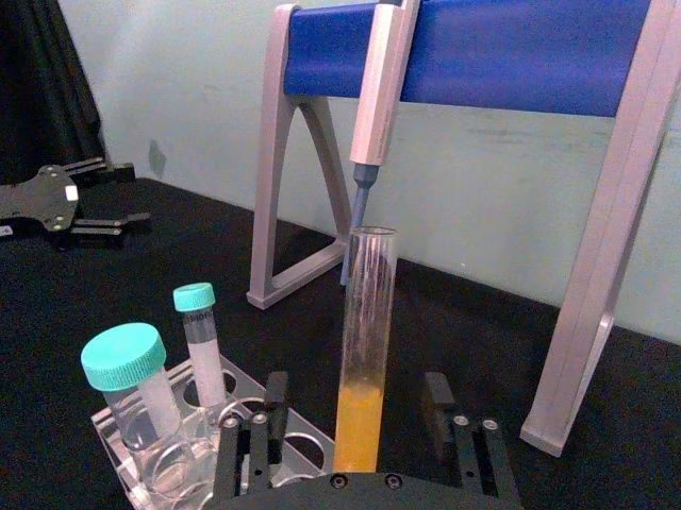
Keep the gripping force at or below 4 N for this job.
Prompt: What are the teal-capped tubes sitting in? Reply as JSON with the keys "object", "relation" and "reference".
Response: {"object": "teal-capped tubes", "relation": "in", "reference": "clear rack"}

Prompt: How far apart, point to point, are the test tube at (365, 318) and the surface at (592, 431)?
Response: about 9.1 inches

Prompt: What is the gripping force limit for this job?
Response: The gripping force limit is 4 N.

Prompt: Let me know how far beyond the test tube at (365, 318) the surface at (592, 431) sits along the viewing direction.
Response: about 5.2 inches

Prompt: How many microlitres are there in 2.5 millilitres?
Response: There are 2500 microlitres in 2.5 millilitres.

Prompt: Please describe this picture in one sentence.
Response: A clear tube partly filled with orange liquid stands upright between dark gripper fingers, near a clear rack of teal-capped tubes and a blue and light-coloured stand holding a pipette on a black surface.

